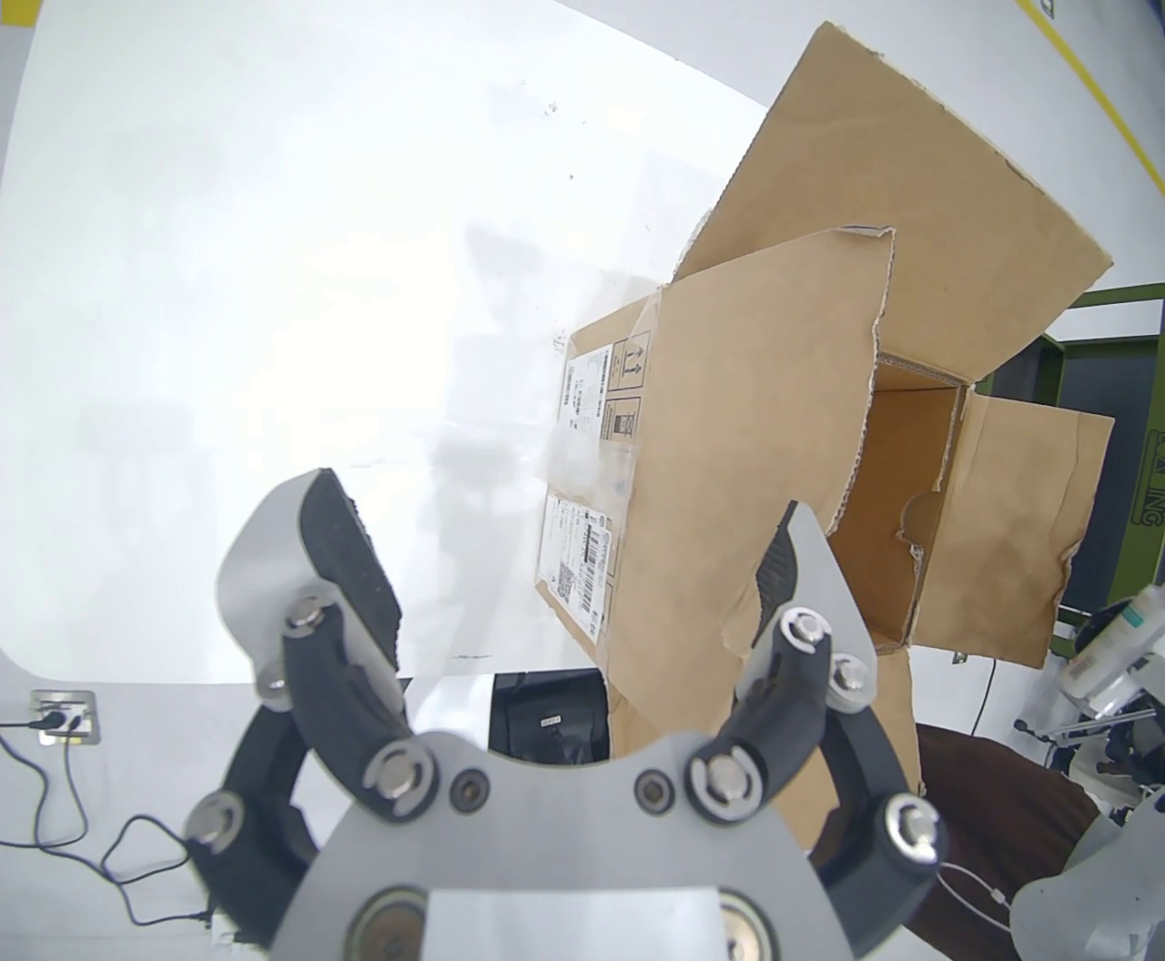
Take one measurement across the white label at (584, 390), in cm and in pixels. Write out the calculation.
Actual span ~ 6.0 cm
Endpoints: (578, 430), (590, 352)
Apparent span = sqrt((590 - 578)**2 + (430 - 352)**2) = 79 px
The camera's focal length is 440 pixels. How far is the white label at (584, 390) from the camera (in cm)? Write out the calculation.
Depth = focal length * actual span / apparent span = 440 * 6.0 / 79 = 33.4 cm
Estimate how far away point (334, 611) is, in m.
0.081
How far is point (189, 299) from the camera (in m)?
0.292
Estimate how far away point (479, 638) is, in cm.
40.7
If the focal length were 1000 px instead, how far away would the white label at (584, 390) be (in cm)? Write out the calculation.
Depth = focal length * actual span / apparent span = 1000 * 6.0 / 79 = 75.9 cm
